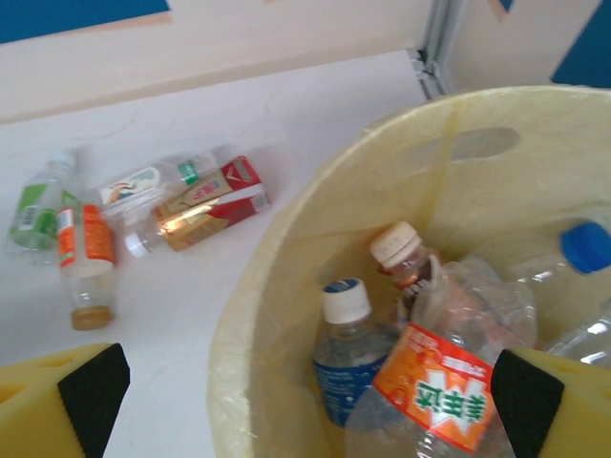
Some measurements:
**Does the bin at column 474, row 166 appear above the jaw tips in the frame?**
Yes.

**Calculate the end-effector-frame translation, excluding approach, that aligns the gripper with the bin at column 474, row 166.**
Correction is 4 inches right and 0 inches up.

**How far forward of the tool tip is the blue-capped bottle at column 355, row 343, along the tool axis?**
Around 4 inches forward.

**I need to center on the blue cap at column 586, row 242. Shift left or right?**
Confirmed: right.

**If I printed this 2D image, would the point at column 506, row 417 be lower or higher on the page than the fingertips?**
The point at column 506, row 417 is lower in the 2D image.

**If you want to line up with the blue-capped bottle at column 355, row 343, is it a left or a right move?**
From what I can see, right.

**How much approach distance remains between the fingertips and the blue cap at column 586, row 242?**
Approximately 5 inches.

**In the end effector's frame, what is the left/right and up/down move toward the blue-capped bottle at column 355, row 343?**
Go 1 inch right and 4 inches down.

